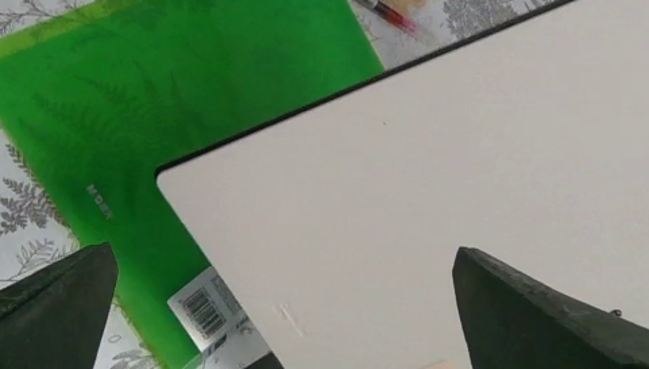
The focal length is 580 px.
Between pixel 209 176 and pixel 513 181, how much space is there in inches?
5.81

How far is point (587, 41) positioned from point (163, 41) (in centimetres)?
28.3

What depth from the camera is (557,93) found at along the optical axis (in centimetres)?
26.6

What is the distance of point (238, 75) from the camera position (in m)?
0.449

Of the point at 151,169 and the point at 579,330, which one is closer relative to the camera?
the point at 579,330

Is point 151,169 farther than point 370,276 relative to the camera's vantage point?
Yes

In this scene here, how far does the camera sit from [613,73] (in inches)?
10.39

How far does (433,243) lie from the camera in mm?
306

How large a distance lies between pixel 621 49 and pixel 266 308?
0.213m

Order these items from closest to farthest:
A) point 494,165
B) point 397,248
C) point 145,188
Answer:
point 494,165
point 397,248
point 145,188

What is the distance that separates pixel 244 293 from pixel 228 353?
0.402 ft

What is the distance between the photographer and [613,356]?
8.1 centimetres

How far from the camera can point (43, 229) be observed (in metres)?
0.346

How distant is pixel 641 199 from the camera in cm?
31.2

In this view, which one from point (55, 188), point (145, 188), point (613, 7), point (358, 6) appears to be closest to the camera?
point (613, 7)

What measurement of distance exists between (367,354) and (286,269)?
85 mm

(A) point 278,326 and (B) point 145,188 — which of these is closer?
(A) point 278,326

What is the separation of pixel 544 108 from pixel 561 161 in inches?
1.33

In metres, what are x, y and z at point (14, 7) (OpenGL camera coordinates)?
(-0.196, 0.111, -0.353)

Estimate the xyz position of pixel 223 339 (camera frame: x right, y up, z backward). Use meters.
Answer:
(-0.071, -0.108, -0.401)

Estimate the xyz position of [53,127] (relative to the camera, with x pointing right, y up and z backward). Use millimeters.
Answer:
(-173, 36, -358)

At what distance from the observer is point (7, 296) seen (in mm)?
101

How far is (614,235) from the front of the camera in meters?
0.324
